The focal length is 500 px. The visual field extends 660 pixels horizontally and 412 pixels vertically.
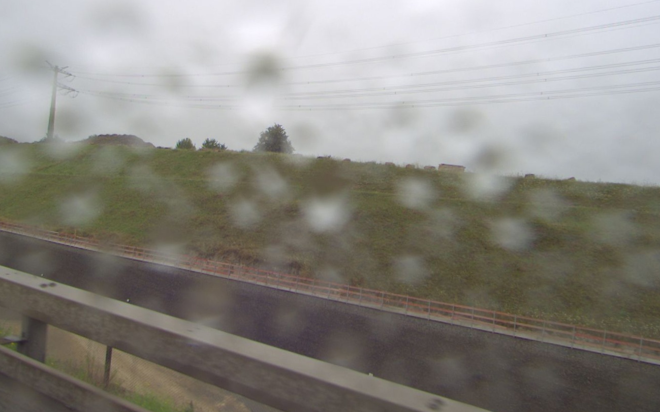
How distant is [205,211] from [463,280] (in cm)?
3514

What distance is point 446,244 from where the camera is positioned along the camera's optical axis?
159 feet

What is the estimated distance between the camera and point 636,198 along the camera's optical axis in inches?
2065

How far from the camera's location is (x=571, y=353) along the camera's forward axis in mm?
34648

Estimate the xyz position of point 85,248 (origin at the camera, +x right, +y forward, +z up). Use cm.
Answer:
(-3160, 6151, -534)

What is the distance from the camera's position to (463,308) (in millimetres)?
40640

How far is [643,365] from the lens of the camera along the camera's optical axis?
3291 centimetres

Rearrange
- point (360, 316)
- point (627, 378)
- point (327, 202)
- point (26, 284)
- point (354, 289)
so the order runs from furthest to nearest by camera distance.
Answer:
point (26, 284), point (327, 202), point (354, 289), point (360, 316), point (627, 378)

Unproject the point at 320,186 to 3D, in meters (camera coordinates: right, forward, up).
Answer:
(-1.42, 67.64, 2.46)

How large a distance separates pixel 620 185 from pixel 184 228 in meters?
48.5

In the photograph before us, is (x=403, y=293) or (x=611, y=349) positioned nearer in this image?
(x=611, y=349)

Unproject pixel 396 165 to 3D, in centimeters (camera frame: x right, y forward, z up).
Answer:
(866, 6835, 524)

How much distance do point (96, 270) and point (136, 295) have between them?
28.6 ft

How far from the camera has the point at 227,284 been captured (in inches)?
1912

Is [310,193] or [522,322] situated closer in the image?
[522,322]

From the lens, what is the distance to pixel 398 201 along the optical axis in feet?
187

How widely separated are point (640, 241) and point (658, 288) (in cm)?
561

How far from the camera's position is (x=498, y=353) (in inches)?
1437

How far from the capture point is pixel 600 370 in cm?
3378

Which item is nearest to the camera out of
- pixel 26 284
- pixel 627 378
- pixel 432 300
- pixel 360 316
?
pixel 627 378

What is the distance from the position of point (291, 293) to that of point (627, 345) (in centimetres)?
2492

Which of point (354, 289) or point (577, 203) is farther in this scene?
point (577, 203)

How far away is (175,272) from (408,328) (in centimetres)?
2608
